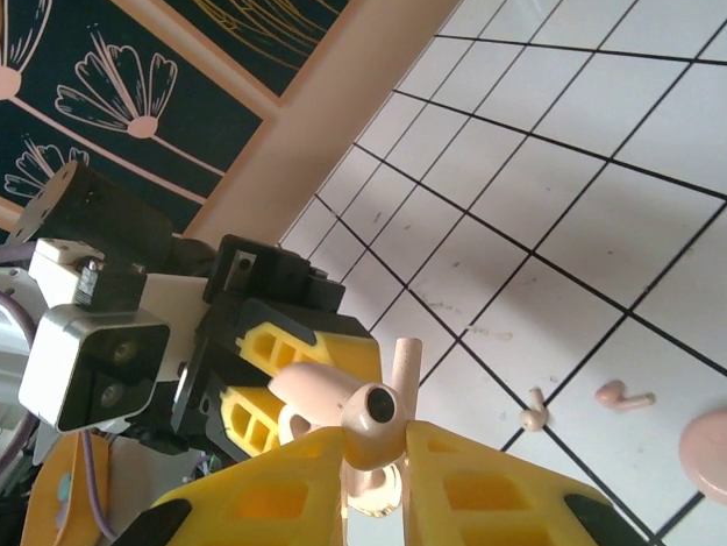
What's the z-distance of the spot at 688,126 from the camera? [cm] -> Approximately 35.2 cm.
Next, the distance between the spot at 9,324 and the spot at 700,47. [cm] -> Approximately 55.3 cm.
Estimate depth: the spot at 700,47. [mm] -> Approximately 375 mm.
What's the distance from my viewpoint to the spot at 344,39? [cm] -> Approximately 72.1 cm.
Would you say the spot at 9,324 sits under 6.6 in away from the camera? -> No.
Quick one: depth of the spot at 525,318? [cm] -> Approximately 37.7 cm.
